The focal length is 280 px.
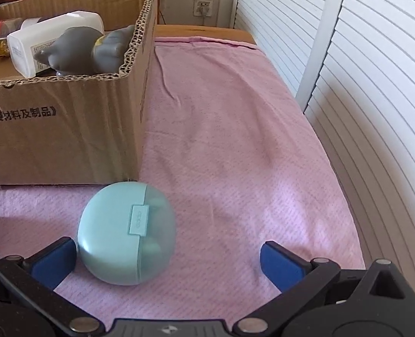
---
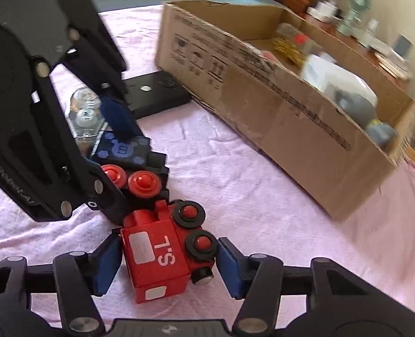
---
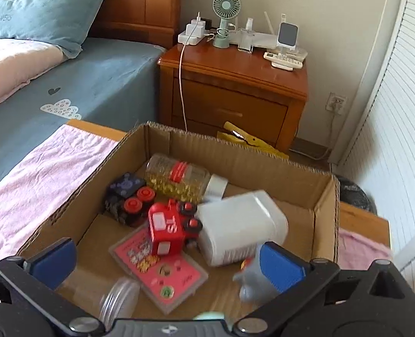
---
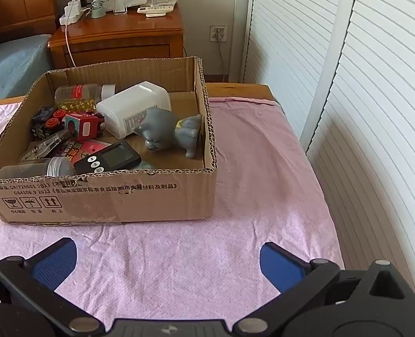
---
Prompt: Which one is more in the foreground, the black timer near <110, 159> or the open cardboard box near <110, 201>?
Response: open cardboard box

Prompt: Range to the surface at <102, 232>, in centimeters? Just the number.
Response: 28.4

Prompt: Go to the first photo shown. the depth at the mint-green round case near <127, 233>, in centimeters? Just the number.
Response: 12.4

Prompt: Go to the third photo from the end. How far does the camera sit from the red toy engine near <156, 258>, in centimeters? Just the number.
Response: 12.5

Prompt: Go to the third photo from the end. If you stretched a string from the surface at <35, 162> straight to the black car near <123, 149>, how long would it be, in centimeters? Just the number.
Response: 8.3

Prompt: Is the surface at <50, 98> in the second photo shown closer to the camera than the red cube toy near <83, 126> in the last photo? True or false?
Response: true

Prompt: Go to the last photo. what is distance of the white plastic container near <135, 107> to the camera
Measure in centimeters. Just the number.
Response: 34.5

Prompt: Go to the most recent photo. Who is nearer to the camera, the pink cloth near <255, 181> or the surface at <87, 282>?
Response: surface at <87, 282>

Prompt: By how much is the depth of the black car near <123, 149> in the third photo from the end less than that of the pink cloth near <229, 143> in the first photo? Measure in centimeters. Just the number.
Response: 3.3

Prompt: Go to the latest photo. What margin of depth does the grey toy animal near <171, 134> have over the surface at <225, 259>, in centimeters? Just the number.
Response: 4.2

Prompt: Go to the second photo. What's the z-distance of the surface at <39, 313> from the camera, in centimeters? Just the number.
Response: 11.8

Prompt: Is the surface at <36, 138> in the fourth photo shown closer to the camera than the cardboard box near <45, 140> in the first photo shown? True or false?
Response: false

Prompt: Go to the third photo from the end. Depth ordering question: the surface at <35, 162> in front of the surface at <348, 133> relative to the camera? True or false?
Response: true

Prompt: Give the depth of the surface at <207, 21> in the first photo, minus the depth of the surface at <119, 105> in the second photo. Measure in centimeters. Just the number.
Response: 103.0

